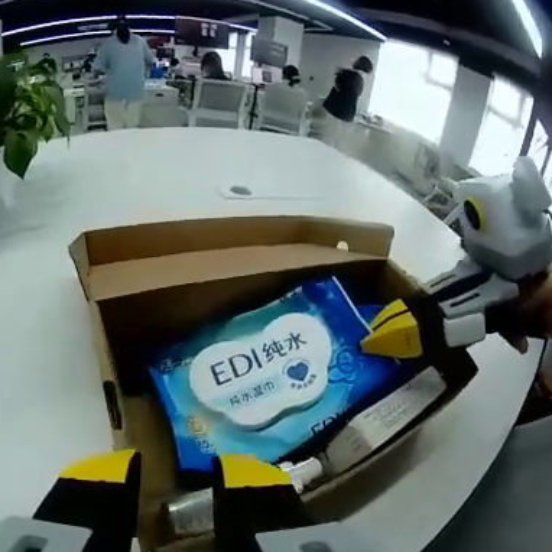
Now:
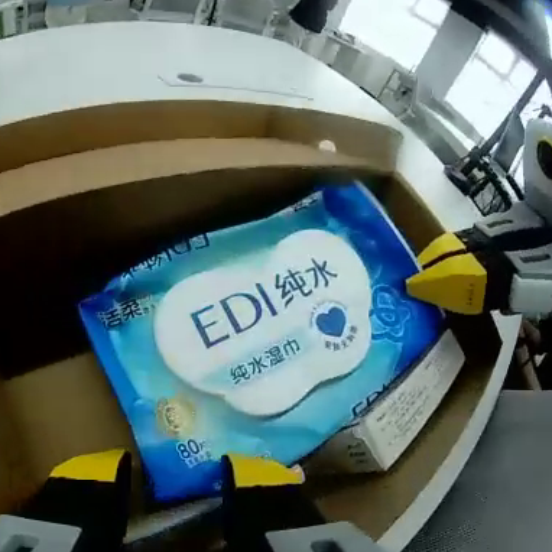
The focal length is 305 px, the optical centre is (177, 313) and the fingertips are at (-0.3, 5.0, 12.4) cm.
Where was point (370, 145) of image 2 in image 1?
[372, 242]
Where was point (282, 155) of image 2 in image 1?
[303, 258]
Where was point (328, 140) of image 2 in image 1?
[343, 241]
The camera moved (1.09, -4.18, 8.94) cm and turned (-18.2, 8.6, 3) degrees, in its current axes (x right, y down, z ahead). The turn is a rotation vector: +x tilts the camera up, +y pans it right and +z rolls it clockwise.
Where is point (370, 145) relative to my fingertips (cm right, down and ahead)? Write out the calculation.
Match in image 1: (372, 242)
Lens distortion: too large to triangulate
Estimated depth ≈ 18.3 cm
Right of the camera ≈ 15.7 cm
Down from the camera ≈ -13.7 cm
From the fingertips = (right, down, depth) - fingertips = (15.7, -13.7, 18.3) - (-0.3, 5.0, 12.4) = (16.0, -18.7, 5.9) cm
Is that point where the fingertips would close? no
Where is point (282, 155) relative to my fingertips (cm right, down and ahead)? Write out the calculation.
Match in image 1: (303, 258)
Lens distortion: large, but it mostly cancels out here
Without the rotation = (303, 258) rotated by (18.2, -8.6, -3) degrees = (257, 148)
Disparity in x = 257 - 282 = -25 px
Pixels from centre = 257 - 177 = 80 px
Depth = (focal length * move right - pixels from centre * move ahead) / disparity = (305 * 1.09 - 80 * 8.94) / (-25) = (332.45 - 715.2) / (-25) = -382.75 / (-25) = 15.3 cm
Right of the camera ≈ 6.1 cm
Down from the camera ≈ -9.2 cm
From the fingertips = (right, down, depth) - fingertips = (6.1, -9.2, 15.3) - (-0.3, 5.0, 12.4) = (6.4, -14.2, 2.9) cm
Is that point where the fingertips would close? no
